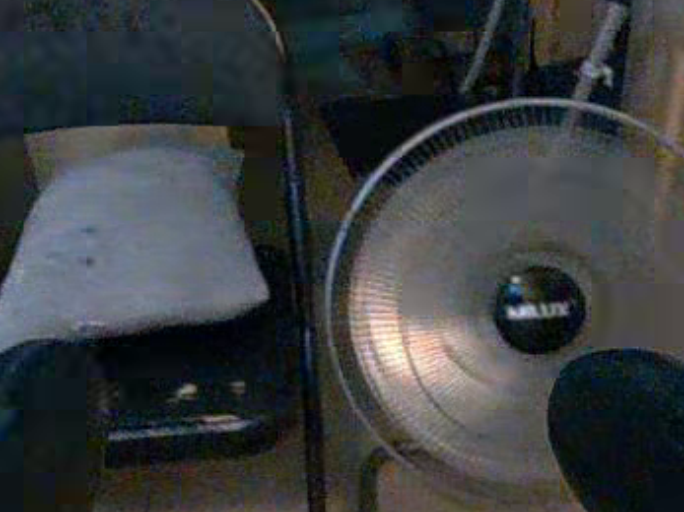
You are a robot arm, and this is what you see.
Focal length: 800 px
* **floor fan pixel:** x=537, y=314
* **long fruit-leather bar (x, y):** Not visible
